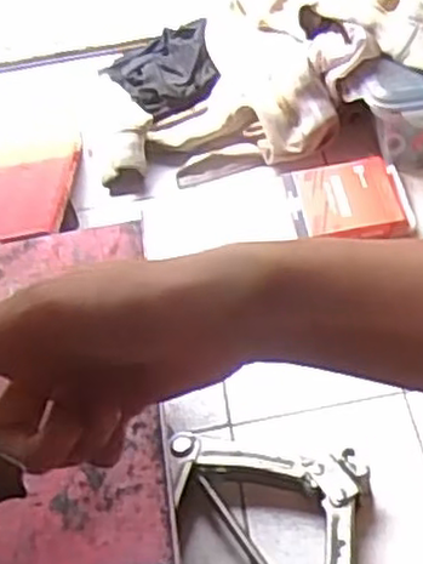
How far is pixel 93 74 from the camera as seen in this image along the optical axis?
1327mm

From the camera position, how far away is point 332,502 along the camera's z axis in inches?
31.68

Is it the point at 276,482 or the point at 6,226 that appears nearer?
the point at 276,482

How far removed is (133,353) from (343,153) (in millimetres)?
887

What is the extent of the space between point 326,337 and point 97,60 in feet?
3.64

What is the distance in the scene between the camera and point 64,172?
3.572 ft

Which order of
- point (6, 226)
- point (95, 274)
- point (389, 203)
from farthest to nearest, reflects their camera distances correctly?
point (389, 203) → point (6, 226) → point (95, 274)

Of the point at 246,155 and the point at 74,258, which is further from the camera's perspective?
the point at 246,155

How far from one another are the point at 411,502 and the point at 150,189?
1.836 ft

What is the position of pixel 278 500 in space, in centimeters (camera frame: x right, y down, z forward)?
(6.8, 21.8, 84.6)

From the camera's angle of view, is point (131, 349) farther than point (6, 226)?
No

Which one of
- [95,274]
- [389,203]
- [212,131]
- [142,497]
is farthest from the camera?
[212,131]

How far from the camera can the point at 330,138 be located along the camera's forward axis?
1.15 meters

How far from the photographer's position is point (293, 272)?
1.028ft

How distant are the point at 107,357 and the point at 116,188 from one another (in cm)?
85.0

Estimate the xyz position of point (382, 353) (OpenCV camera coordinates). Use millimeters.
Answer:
(65, 27, 313)

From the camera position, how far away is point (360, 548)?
812mm

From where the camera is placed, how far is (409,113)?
3.373 ft

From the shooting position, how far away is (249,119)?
1.16 metres

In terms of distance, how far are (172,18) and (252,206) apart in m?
1.70

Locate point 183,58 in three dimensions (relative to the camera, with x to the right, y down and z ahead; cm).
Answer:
(-4.3, -34.1, 124.0)

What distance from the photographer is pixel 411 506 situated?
83.0cm

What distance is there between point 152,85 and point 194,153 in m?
0.14
